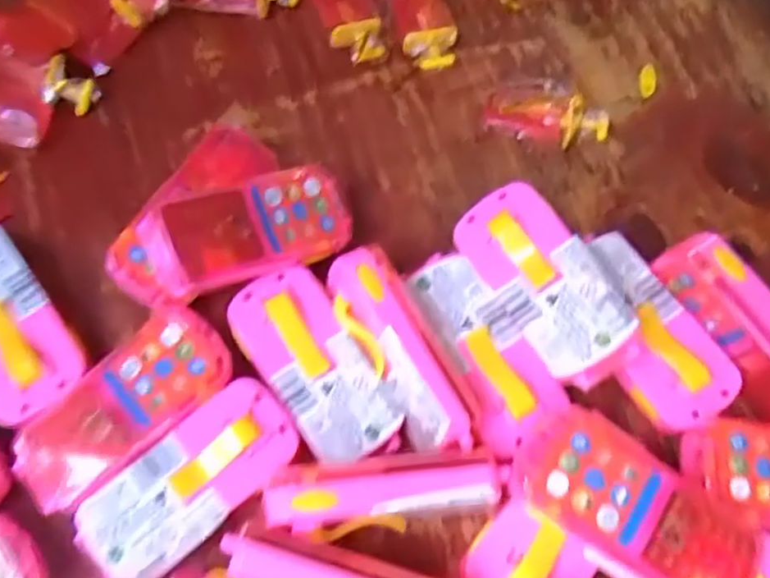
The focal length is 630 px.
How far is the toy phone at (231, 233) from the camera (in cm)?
29.4
